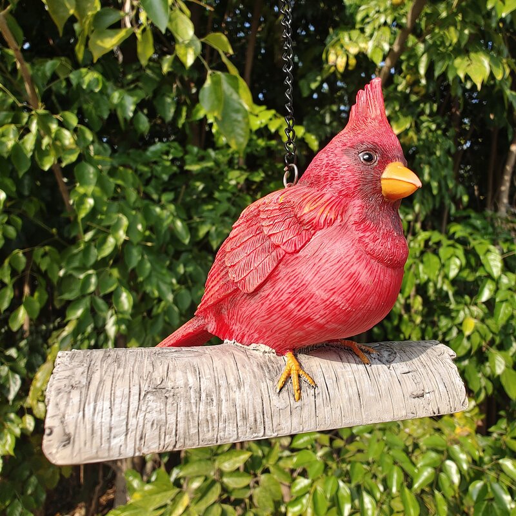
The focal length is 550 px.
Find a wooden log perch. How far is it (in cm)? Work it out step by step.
Location: (233, 395)
Opposite edges: (46, 415), (459, 379)
Size in pixels = √((459 - 46)² + (415 - 379)²) = 415 px
Actual size ≈ 26.5 cm
Depth = focal length × actual size / size in pixels = 550 × 26.5 / 415 = 35.1 cm
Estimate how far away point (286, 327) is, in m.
0.352
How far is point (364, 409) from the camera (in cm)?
37.7
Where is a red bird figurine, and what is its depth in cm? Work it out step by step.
Location: (316, 249)
Opposite edges: (246, 342), (396, 138)
Size in pixels = √((396 - 246)² + (342 - 138)²) = 253 px
Actual size ≈ 16.2 cm
Depth = focal length × actual size / size in pixels = 550 × 16.2 / 253 = 35.2 cm
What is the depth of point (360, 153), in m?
0.349
